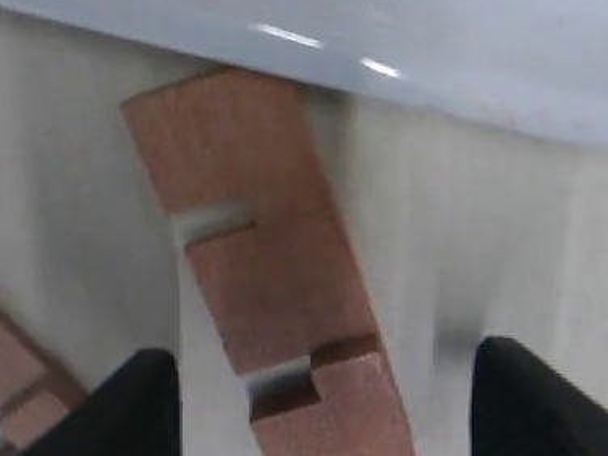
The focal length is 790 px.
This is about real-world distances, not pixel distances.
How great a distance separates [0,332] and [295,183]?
0.177ft

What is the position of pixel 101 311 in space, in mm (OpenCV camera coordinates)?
(-34, 14, 133)

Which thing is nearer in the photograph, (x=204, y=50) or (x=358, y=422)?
(x=204, y=50)

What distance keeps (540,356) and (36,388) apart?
8.5 centimetres

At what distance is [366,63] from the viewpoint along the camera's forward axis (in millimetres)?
115

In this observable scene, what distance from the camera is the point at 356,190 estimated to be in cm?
12.7

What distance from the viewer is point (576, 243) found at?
0.131 metres

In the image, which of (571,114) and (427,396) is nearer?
(571,114)

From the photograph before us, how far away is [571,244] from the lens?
0.431 feet

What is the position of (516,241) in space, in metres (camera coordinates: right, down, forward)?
(0.035, 0.002, 0.131)

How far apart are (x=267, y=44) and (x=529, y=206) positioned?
50mm

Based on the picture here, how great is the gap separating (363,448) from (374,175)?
0.048 metres

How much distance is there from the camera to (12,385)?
0.439 feet

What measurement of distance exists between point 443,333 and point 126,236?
56 millimetres

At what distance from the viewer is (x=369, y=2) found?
11.4 cm

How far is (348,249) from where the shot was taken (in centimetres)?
12.8

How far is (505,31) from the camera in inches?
4.60

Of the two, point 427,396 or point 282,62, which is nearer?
point 282,62

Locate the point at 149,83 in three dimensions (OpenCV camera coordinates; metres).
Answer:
(-0.023, -0.022, 0.120)

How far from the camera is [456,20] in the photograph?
0.116 metres

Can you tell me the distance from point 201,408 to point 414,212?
0.051 meters
